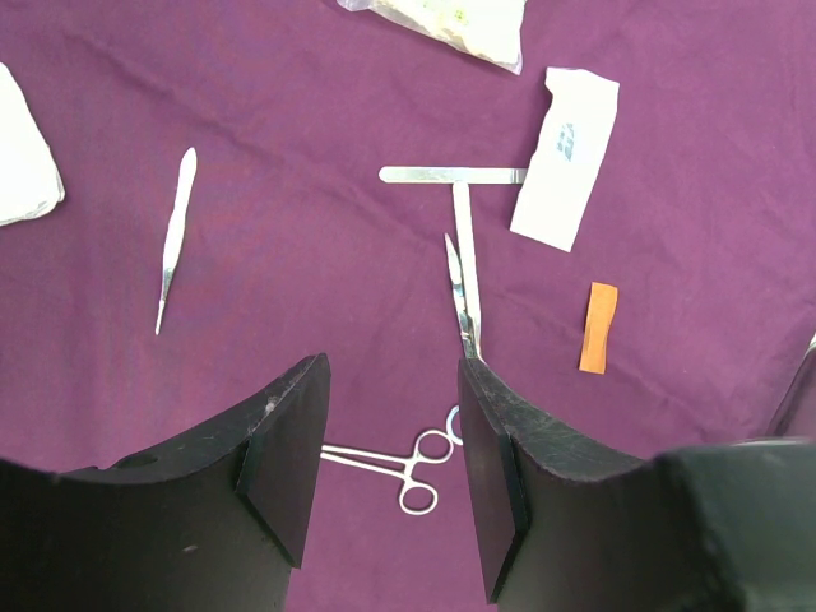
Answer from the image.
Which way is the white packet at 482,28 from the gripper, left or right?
Should be right.

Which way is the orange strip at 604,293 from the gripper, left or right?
Should be right.

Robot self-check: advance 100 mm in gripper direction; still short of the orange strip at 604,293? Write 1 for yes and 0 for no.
1

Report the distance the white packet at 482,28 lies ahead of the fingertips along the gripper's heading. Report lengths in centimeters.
21.3 cm or so.

